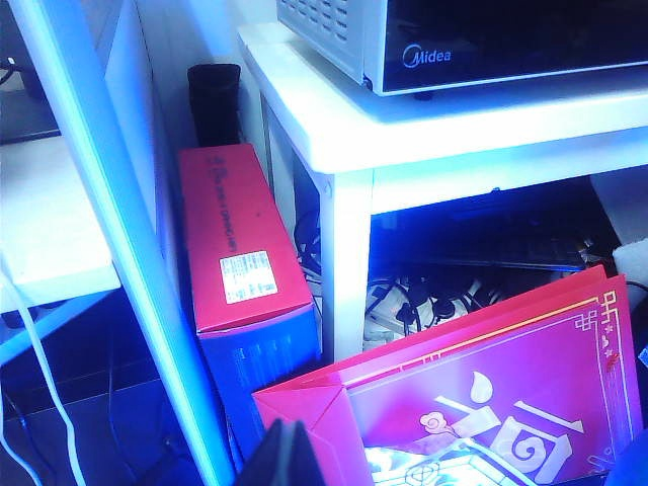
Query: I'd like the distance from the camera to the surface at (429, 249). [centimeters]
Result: 79.9
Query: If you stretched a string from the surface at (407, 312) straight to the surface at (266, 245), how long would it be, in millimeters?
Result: 334
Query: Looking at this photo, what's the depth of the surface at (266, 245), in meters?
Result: 0.495
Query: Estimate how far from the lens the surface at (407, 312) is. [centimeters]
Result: 74.5
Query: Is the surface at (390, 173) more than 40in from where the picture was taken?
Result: No
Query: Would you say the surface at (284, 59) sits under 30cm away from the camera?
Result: No
